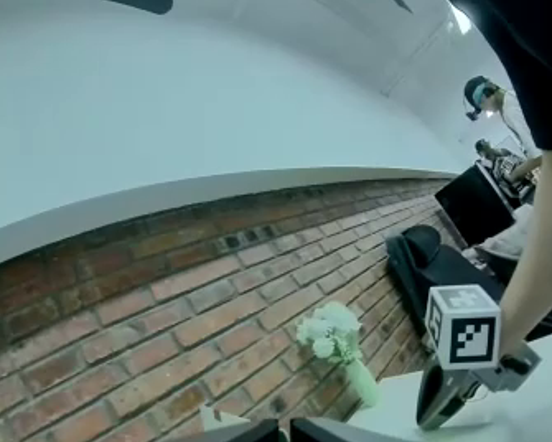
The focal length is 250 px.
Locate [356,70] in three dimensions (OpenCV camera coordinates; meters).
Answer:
(0.957, -1.891, 2.957)

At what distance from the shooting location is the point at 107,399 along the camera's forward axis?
312mm

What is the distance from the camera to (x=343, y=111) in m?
1.425

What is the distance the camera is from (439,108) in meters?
3.358

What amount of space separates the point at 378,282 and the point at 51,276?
967mm

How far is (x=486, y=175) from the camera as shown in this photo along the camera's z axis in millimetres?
1371

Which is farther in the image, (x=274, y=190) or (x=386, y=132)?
(x=386, y=132)

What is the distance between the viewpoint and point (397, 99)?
3.340 metres

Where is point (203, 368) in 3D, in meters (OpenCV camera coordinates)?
(-0.149, 0.288, 0.426)

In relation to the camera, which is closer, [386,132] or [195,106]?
[195,106]

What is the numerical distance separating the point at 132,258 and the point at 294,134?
66.5 centimetres

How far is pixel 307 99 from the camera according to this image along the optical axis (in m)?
1.232

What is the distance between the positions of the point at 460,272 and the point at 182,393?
98.4cm

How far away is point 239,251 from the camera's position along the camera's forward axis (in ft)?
2.161

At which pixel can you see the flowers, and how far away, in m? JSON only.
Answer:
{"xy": [328, 335], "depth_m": 0.475}

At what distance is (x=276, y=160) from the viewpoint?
736mm

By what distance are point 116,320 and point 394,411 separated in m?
0.621

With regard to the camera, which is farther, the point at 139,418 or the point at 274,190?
the point at 274,190
